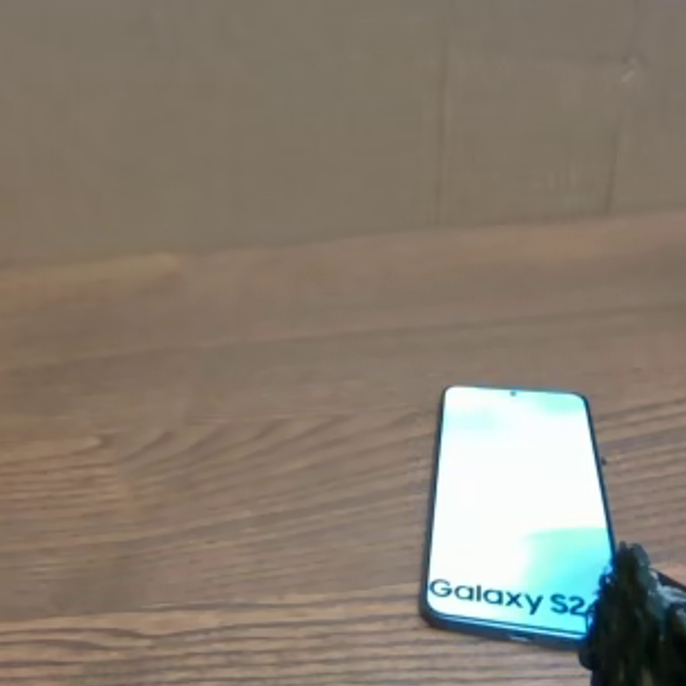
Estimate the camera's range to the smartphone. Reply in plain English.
I'd say 30.8 centimeters.
